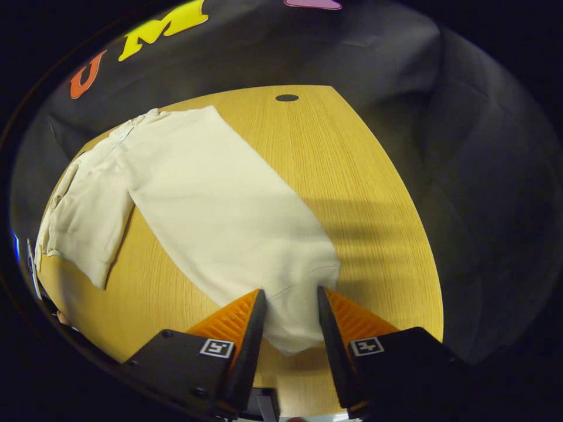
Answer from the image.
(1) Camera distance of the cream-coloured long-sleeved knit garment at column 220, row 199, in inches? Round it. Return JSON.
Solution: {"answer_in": 8}
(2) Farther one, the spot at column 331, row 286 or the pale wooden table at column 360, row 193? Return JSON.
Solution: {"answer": "pale wooden table at column 360, row 193"}
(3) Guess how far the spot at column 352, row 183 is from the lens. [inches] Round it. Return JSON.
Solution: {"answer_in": 8}
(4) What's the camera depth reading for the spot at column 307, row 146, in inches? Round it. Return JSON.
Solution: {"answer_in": 10}
